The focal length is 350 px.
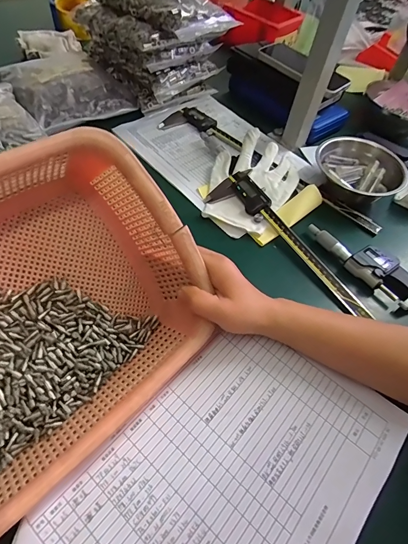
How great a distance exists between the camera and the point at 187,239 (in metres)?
0.32

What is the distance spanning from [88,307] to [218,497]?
196 mm

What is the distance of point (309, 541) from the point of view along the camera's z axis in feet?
0.92

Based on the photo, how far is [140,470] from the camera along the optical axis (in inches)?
11.68

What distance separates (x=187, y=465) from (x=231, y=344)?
0.12 meters

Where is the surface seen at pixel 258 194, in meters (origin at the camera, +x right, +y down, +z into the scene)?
(0.075, -0.106, 0.478)

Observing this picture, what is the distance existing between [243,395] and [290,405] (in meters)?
0.05

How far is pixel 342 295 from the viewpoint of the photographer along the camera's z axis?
0.41m

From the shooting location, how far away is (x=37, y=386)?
29.2 centimetres

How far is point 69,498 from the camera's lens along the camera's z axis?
0.917ft

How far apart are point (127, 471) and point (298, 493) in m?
0.14

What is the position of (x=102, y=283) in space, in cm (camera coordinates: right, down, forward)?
(-9.9, 1.1, 34.5)

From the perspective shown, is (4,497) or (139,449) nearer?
(4,497)

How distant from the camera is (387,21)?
873mm

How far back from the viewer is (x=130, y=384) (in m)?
0.31

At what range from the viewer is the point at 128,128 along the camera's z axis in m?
0.58

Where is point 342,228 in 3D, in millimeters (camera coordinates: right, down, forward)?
(194, -61, 493)

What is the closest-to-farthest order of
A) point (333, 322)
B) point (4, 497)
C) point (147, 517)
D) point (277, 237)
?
1. point (4, 497)
2. point (147, 517)
3. point (333, 322)
4. point (277, 237)

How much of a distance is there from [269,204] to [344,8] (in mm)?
252

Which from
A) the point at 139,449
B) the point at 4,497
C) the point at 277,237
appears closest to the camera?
the point at 4,497

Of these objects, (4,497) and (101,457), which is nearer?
(4,497)

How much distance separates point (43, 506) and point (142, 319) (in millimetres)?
170

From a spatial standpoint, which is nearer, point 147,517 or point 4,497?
point 4,497
